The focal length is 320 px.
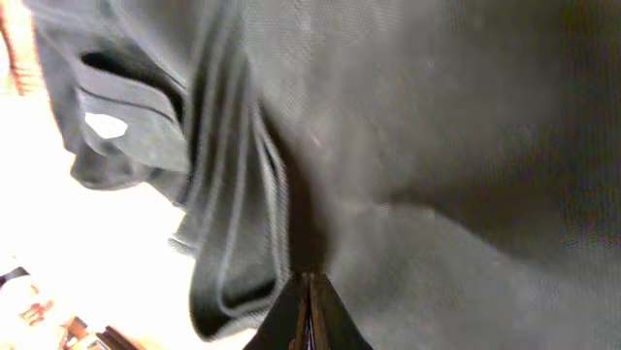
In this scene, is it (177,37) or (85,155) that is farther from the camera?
(85,155)

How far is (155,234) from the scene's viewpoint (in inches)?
10.87

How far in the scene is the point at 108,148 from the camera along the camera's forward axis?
7.75 inches

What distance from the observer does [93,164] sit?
213 millimetres

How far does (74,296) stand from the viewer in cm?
51.3

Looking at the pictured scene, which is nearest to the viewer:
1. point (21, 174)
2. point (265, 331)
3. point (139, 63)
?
point (265, 331)

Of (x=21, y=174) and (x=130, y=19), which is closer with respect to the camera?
(x=130, y=19)

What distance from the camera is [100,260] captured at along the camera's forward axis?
380 millimetres

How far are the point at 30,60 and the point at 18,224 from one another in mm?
408

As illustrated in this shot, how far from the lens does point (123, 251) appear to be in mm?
330

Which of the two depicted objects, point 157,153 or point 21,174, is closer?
point 157,153

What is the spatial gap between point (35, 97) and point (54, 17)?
8.85 inches

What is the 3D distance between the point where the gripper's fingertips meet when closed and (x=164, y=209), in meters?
0.195

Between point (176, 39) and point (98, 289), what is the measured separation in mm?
434

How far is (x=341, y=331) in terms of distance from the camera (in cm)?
5.9

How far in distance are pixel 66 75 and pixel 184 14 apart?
0.437ft

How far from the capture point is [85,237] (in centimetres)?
38.1

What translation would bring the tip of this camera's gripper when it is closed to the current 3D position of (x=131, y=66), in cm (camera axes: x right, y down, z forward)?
(-9.0, -9.0, 6.6)

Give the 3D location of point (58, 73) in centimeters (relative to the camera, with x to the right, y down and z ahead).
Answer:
(-16.4, -6.6, 20.6)

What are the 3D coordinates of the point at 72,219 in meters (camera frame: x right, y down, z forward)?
(-0.292, 0.056, 0.386)

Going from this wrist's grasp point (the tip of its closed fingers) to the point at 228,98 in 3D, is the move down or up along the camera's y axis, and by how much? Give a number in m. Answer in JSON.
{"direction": "up", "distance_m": 0.067}

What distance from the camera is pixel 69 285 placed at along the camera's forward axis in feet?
1.660

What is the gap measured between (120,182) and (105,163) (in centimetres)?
1.6

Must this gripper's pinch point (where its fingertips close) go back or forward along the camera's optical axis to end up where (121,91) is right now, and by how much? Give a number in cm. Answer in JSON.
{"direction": "forward", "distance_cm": 6.6}

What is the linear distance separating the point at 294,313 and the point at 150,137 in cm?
14.4

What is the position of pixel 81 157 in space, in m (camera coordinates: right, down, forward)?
(-0.153, -0.011, 0.212)

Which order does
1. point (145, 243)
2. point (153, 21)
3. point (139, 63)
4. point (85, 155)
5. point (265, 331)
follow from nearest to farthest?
point (265, 331) → point (153, 21) → point (139, 63) → point (85, 155) → point (145, 243)
